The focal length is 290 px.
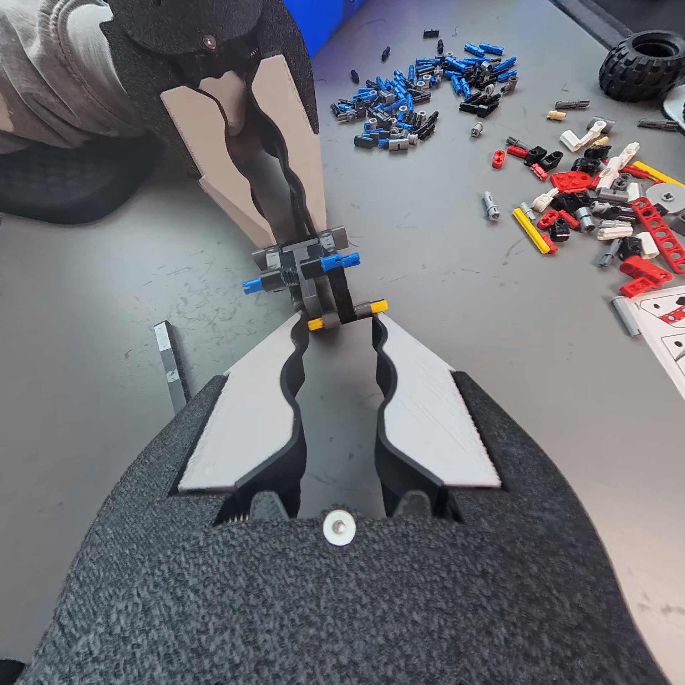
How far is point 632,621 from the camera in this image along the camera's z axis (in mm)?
45

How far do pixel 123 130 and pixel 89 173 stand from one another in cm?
5.1

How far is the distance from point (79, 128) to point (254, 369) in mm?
322

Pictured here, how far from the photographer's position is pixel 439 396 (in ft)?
0.281

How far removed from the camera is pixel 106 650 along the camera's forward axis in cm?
3.9

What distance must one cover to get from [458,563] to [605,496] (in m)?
0.141

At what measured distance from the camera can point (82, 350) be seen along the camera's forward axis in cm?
19.9

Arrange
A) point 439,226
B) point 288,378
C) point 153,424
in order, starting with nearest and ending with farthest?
point 288,378
point 153,424
point 439,226

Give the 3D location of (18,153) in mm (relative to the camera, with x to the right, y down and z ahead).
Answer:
(-301, -175, 267)

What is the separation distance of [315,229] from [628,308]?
0.625 feet

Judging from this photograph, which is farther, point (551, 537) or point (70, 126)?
point (70, 126)

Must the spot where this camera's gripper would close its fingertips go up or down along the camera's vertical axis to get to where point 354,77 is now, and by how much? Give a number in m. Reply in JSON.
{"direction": "up", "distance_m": 0.249}

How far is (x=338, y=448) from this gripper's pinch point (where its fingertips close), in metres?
0.072

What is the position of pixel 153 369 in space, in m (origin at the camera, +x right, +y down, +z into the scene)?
(-0.123, 0.018, 0.187)

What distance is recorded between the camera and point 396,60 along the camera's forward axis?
29.7cm

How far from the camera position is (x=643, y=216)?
0.599 feet

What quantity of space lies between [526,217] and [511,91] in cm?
15.4

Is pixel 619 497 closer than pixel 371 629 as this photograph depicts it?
No

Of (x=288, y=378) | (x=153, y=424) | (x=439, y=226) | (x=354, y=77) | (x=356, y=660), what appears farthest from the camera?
(x=354, y=77)

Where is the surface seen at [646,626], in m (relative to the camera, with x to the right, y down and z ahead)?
(0.123, 0.115, 0.116)

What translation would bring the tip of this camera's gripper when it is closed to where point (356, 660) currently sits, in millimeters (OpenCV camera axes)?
(2, 57, -115)

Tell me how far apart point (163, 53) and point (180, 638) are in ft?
0.704

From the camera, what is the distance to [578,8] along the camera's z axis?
297 millimetres

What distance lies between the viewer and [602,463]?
0.459 ft

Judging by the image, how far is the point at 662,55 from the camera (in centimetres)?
22.8

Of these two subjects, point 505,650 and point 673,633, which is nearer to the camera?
point 505,650

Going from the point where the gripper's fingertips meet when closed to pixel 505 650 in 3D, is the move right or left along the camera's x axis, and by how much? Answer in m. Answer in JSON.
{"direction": "right", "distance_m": 0.022}
